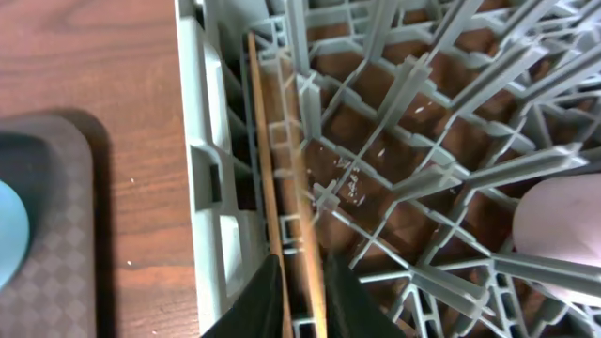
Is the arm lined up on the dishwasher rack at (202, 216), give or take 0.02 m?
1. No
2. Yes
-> 1.
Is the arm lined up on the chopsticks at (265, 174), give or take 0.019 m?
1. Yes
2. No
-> 2.
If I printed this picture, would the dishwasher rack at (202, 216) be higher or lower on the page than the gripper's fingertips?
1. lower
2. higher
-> 2.
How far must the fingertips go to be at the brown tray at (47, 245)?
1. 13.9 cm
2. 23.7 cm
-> 2.
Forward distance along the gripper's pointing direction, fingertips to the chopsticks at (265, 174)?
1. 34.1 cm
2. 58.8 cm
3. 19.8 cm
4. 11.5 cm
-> 4.
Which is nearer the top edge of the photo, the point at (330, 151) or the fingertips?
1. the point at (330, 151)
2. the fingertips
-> 1.
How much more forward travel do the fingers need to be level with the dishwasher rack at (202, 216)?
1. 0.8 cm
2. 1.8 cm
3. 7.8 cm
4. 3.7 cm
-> 4.
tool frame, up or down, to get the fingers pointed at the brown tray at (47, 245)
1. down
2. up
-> 1.
